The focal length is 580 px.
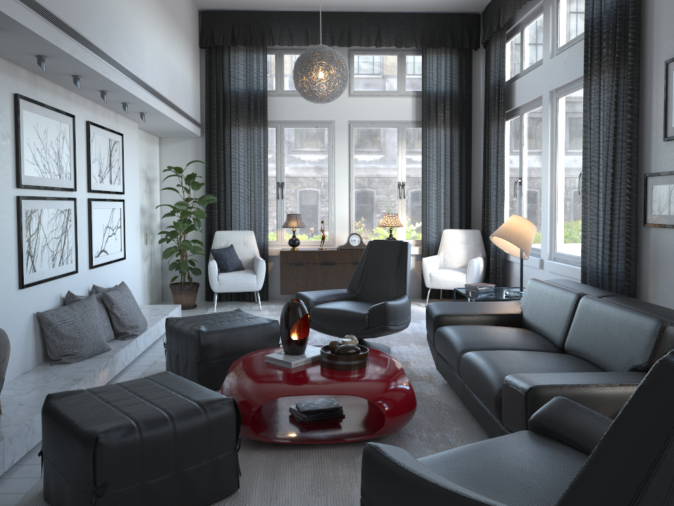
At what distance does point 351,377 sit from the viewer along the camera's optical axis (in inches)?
107

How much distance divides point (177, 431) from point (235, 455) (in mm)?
284

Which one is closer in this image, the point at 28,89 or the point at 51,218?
the point at 28,89

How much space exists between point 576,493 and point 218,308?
541cm

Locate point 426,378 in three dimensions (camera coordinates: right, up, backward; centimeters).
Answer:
(57, -94, -368)

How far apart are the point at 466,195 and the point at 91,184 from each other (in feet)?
13.7

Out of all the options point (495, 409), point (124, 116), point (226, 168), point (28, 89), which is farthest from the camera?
point (226, 168)

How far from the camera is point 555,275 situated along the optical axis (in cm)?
497

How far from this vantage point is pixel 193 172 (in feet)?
21.0

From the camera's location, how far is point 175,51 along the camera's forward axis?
17.8 ft

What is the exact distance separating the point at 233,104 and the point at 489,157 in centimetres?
293

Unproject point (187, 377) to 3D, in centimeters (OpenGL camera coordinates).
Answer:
(-90, -89, -351)

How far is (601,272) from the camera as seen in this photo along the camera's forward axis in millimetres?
3889

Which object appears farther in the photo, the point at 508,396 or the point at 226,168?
the point at 226,168

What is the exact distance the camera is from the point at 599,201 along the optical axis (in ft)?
13.3

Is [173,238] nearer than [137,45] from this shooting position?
No

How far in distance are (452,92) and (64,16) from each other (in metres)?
4.66

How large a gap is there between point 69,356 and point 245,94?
12.7ft

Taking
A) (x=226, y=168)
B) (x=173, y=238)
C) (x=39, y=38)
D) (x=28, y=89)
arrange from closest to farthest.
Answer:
(x=39, y=38) → (x=28, y=89) → (x=173, y=238) → (x=226, y=168)

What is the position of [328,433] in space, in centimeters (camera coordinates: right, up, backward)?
(-4, -97, -276)

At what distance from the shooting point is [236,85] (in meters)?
6.62

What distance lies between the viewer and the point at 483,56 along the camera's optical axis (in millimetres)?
6847

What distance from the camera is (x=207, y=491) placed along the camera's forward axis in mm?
2107
